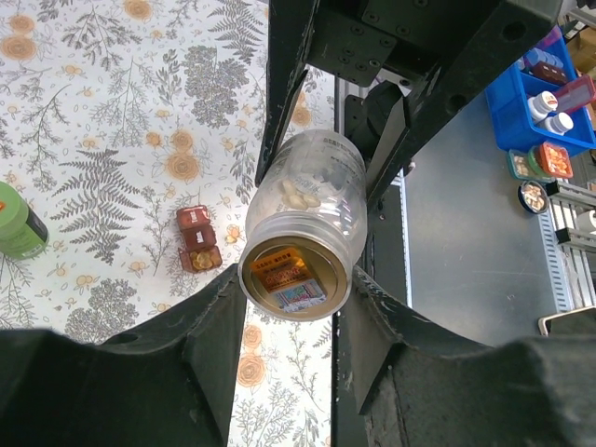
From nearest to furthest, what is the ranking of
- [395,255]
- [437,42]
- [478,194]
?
[437,42], [395,255], [478,194]

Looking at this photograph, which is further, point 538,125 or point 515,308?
point 538,125

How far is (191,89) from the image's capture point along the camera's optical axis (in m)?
0.558

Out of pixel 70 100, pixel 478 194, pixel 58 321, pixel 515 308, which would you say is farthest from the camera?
pixel 478 194

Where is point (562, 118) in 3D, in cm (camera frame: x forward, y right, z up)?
(72.6, 53.2, 21.9)

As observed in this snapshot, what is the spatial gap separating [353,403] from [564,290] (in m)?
0.799

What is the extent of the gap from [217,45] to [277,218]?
580 millimetres

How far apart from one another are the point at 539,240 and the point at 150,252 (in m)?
0.729

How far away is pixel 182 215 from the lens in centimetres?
46.7

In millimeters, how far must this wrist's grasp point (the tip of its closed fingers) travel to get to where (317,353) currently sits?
379

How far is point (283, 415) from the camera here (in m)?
0.454

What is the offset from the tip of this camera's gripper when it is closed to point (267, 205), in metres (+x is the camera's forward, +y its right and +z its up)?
(-0.013, -0.010, 0.027)

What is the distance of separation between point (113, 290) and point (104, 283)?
0.041ft

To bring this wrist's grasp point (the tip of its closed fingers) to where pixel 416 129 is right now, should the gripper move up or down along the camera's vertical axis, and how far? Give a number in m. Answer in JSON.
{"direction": "up", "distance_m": 0.063}

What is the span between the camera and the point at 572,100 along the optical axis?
2.450 feet

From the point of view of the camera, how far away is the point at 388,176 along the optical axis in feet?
0.592

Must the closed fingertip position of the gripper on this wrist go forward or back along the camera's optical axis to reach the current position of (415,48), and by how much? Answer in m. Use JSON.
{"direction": "forward", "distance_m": 0.044}

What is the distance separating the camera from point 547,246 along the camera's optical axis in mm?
732

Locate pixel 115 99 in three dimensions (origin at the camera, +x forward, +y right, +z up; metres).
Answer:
(0.509, -0.261, 0.180)

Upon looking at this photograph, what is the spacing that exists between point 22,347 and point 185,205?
0.482m

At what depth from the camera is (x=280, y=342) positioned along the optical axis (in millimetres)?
483

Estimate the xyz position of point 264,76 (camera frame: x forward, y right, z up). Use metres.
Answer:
(0.616, -0.060, 0.256)

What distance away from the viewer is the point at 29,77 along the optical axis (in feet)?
1.562

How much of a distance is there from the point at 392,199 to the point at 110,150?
440mm

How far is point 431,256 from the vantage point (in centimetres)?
61.6

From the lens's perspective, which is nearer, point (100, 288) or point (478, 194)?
point (100, 288)

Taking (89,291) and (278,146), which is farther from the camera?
(89,291)
